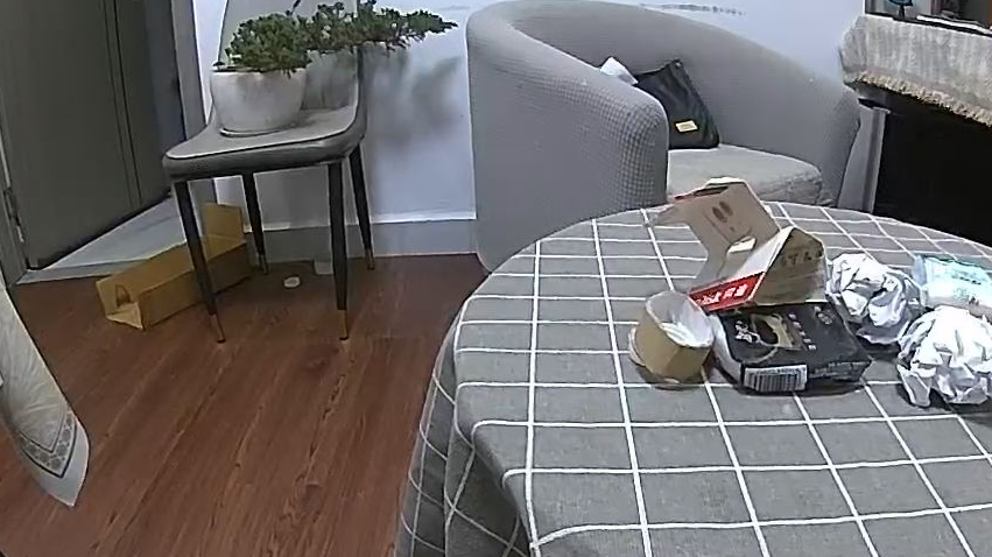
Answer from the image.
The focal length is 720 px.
Question: If the photo were flipped vertically, which side would the grey white-checked cloth at (759, 535) be on, left or right?
Answer: Right

Question: From the viewpoint of someone looking out from the camera, is the brown cardboard tape roll at (672, 339) on their right or left?
Answer: Right

